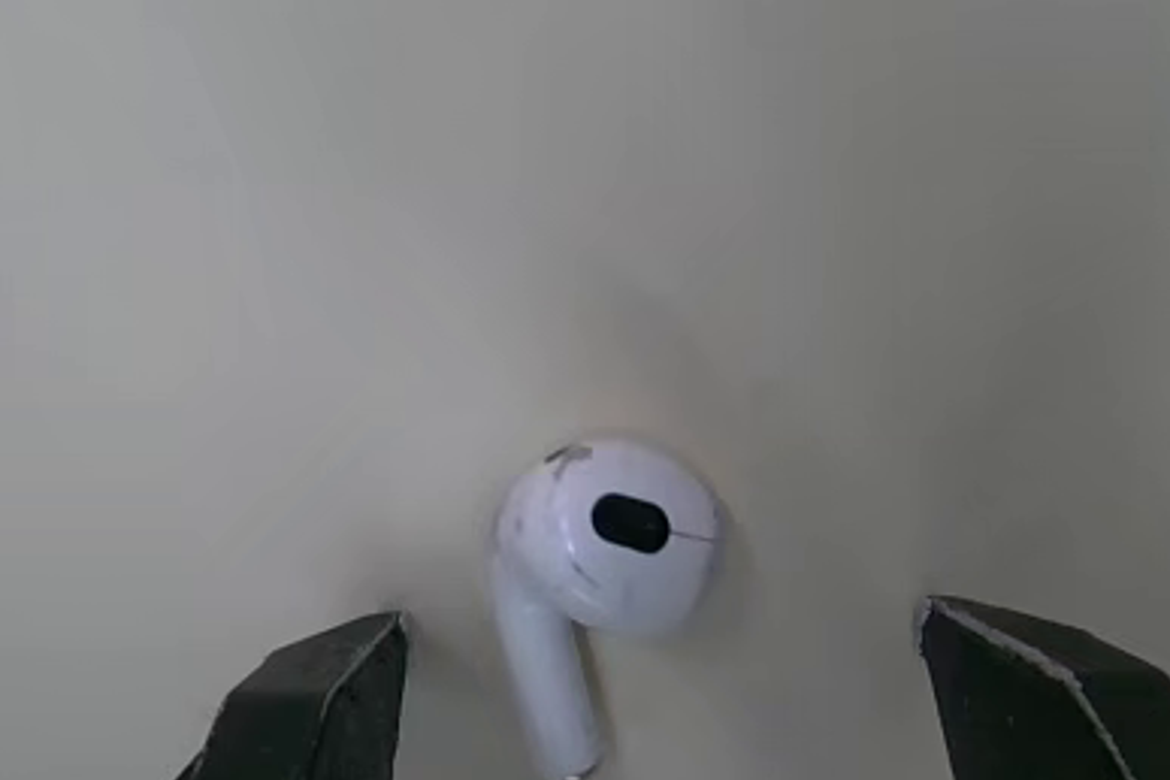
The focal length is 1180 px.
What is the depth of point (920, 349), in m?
0.093
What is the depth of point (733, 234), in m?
0.091
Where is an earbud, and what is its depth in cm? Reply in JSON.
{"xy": [606, 530], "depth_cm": 9.2}
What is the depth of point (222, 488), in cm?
10.1
